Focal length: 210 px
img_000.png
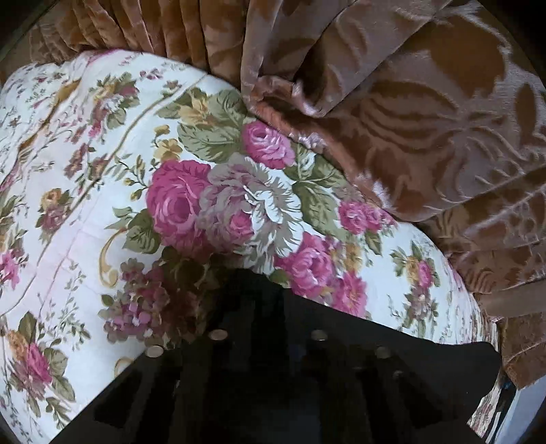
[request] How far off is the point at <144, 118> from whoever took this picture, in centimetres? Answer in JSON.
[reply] {"answer_cm": 11.9}
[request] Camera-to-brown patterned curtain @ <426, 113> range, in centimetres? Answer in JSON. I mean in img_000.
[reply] {"answer_cm": 10.4}
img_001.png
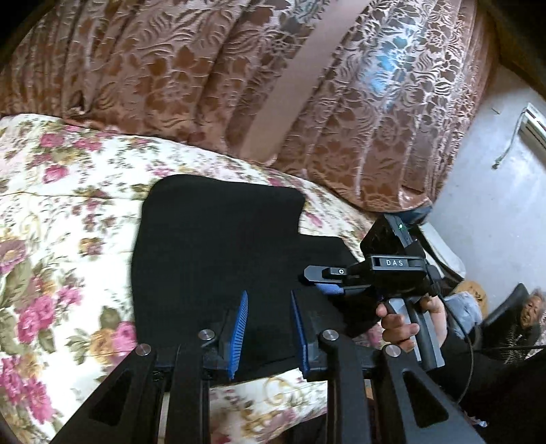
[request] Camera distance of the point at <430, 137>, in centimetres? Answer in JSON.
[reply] {"answer_cm": 61.4}
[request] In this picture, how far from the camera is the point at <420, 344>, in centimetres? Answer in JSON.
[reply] {"answer_cm": 17.9}
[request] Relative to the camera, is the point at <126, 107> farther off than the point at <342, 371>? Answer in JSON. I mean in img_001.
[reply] {"answer": true}
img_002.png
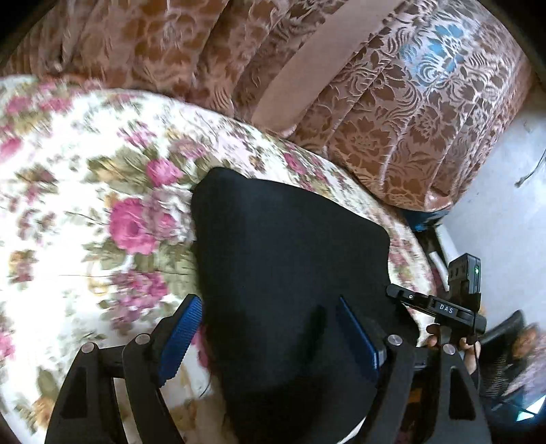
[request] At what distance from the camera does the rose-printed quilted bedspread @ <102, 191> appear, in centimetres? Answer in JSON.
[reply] {"answer_cm": 15.5}
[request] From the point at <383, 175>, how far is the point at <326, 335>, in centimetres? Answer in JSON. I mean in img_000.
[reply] {"answer_cm": 17.6}
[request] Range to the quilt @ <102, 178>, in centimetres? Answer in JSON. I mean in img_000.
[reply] {"answer_cm": 10.5}
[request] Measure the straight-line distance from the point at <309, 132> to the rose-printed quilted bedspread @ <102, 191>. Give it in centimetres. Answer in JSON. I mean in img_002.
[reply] {"answer_cm": 53.3}
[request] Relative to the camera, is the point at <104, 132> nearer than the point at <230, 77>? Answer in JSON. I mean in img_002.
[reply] {"answer": true}
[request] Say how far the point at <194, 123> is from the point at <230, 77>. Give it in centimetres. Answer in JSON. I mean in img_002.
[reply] {"answer_cm": 12.9}
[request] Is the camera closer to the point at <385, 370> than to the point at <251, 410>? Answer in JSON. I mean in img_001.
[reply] {"answer": true}
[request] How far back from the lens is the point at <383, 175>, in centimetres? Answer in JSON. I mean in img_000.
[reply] {"answer_cm": 18.3}
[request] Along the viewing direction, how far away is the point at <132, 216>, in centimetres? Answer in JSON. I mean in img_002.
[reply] {"answer_cm": 16.7}
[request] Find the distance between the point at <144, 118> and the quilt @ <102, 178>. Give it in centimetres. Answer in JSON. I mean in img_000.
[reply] {"answer_cm": 5.5}
